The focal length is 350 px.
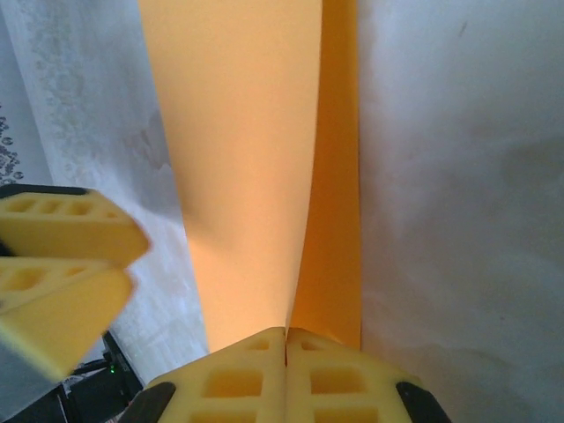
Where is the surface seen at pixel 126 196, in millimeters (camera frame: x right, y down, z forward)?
(-107, -13, 237)

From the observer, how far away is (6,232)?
138 mm

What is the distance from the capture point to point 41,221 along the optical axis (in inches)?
5.35

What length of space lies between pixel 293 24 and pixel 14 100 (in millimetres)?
699

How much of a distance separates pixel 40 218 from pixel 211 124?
0.265ft

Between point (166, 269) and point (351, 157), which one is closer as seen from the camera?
point (351, 157)

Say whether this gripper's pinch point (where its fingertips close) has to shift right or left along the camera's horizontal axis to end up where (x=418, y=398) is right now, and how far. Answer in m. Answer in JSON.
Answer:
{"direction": "right", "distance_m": 0.023}

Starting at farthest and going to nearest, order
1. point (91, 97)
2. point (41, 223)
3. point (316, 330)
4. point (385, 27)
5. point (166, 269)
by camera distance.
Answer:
point (91, 97) → point (166, 269) → point (41, 223) → point (316, 330) → point (385, 27)

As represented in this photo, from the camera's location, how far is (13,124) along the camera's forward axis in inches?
23.17

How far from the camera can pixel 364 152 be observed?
0.075 m

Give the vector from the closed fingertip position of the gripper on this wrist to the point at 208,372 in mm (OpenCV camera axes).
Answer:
(-15, -4, -25)

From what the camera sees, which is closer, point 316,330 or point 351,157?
point 351,157

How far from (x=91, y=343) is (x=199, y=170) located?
7.1cm

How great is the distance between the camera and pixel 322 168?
82 mm

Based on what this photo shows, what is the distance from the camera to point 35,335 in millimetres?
103

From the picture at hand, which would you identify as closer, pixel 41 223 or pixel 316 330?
pixel 316 330

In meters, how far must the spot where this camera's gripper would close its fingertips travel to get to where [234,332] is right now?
0.063

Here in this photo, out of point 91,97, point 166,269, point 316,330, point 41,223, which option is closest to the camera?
point 316,330

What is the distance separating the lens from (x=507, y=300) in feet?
0.197

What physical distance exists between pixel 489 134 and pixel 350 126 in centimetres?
2.8

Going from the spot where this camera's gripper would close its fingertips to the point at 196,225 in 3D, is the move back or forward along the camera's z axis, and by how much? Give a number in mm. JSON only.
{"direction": "forward", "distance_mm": 57}

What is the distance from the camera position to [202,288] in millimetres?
167

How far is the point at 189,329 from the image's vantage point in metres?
0.206

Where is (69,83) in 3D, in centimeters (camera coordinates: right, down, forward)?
(-17.5, -10.9, 28.2)

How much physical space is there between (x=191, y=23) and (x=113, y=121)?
129 millimetres

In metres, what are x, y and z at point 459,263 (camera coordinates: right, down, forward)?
(0.034, 0.009, 0.065)

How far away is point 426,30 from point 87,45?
227 millimetres
